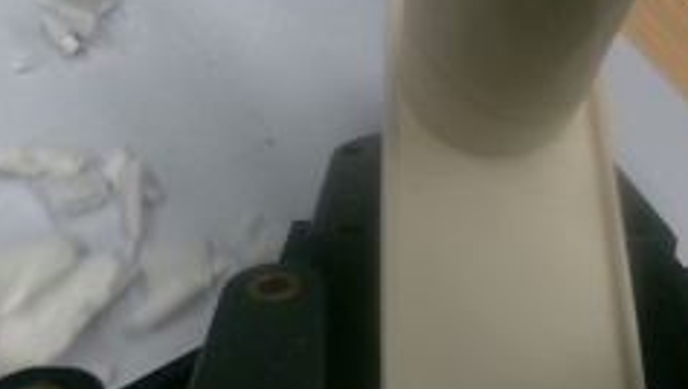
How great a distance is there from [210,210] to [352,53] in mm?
72

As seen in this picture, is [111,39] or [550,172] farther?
[111,39]

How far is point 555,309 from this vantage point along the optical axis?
7.3cm

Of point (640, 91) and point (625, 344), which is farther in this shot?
point (640, 91)

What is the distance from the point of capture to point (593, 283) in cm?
7.4

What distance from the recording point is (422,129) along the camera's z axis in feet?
0.29

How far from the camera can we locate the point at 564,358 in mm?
69

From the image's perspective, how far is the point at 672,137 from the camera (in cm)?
22.6

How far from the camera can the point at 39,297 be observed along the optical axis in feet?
0.49

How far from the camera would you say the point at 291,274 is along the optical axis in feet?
0.25

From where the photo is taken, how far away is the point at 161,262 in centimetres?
15.9

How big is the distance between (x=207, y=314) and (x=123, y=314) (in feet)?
0.06

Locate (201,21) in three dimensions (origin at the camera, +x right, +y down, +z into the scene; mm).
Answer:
(-42, -52, 194)

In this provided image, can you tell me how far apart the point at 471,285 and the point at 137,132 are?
0.12 m

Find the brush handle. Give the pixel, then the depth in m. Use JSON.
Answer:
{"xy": [497, 259], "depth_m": 0.077}

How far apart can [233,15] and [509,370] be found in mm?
159

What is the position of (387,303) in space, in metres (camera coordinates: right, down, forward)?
(0.005, 0.013, 0.075)

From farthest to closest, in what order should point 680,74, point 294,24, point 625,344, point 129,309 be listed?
point 680,74 > point 294,24 > point 129,309 > point 625,344
